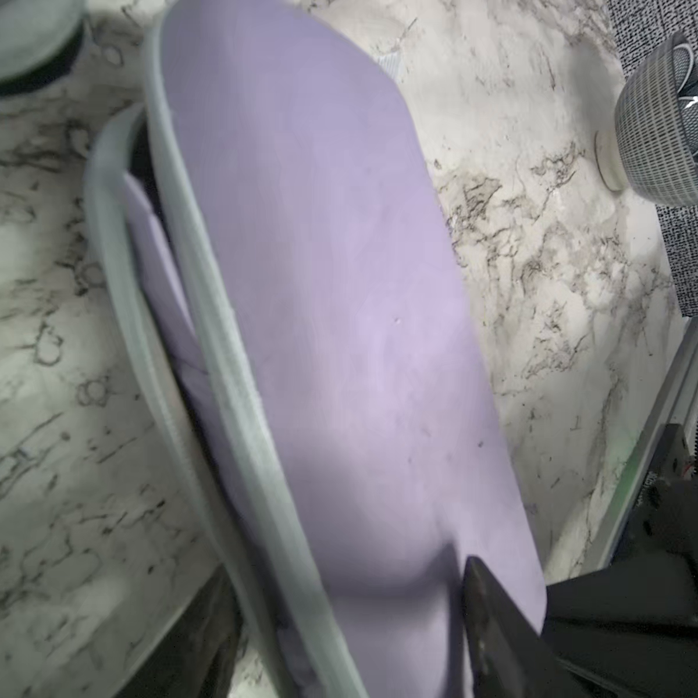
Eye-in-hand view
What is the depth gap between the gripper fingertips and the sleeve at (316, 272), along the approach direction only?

0.011 meters

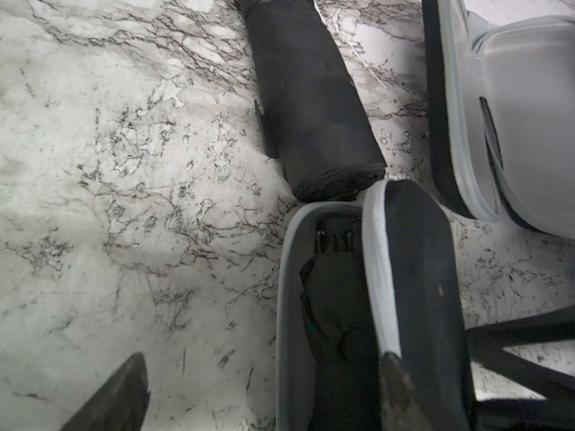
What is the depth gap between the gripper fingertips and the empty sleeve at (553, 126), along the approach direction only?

0.191 meters

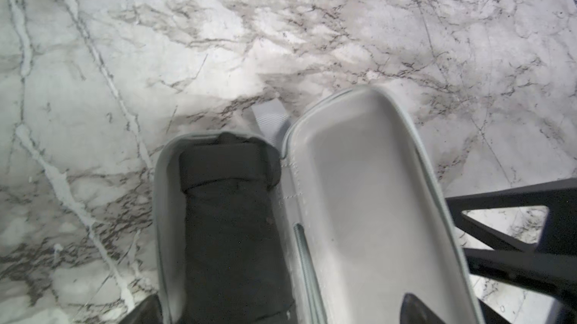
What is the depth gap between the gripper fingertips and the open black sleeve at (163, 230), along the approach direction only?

0.062 meters

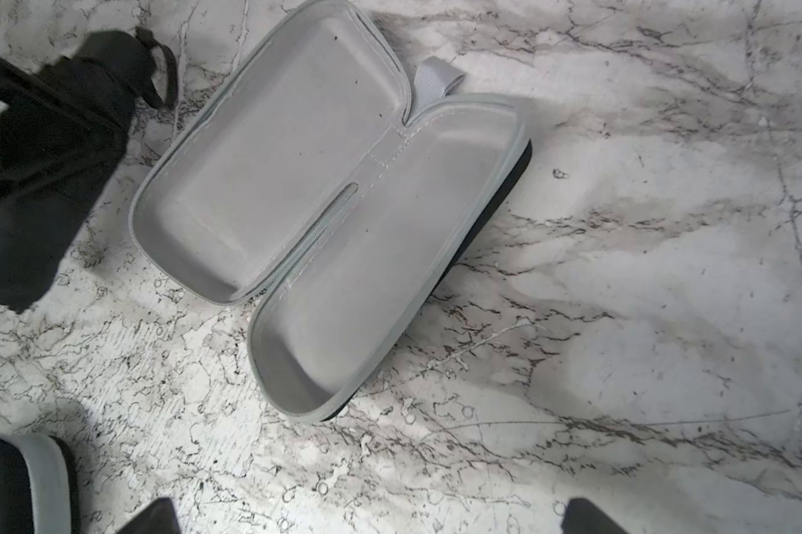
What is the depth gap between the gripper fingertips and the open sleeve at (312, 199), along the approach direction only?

0.182 meters

